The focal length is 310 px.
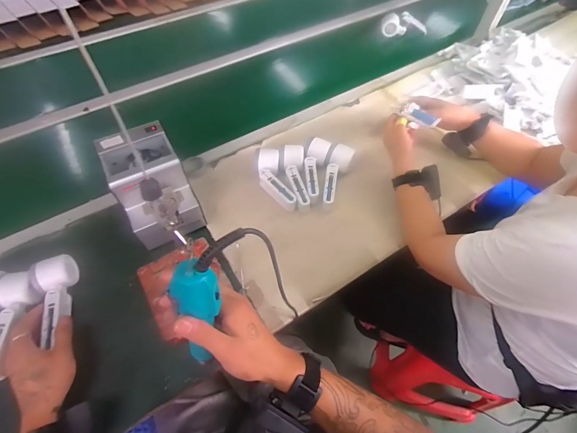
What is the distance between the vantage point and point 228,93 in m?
1.05

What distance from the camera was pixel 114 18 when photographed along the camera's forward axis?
100.5 cm

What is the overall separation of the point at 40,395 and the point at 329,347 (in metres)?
0.88

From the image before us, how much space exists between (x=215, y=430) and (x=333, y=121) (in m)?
0.72

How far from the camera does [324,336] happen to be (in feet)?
3.65

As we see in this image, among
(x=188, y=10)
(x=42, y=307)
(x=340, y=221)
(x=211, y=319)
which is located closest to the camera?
(x=211, y=319)

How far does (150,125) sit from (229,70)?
54.6 centimetres

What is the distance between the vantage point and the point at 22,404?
414mm

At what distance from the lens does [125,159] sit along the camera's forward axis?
57.2cm

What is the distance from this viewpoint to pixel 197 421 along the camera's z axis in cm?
58.0

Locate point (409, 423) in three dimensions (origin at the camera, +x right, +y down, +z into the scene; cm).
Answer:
(14.3, 24.5, 36.9)

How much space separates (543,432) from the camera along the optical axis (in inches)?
41.21

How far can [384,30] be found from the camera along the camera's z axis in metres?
1.00

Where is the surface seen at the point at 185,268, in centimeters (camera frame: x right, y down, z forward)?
(-9.5, 4.8, 28.8)

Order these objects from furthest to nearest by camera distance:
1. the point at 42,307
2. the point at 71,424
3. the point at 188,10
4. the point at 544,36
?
the point at 188,10, the point at 544,36, the point at 42,307, the point at 71,424

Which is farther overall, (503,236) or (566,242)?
(503,236)

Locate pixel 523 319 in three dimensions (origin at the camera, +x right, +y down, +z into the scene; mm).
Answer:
(389, 170, 516)

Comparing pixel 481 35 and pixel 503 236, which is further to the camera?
pixel 481 35

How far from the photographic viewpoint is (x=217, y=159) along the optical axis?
706mm

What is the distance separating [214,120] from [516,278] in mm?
928

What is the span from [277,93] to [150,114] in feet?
1.59

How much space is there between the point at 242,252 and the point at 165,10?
3.197 feet

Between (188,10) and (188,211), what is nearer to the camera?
(188,211)
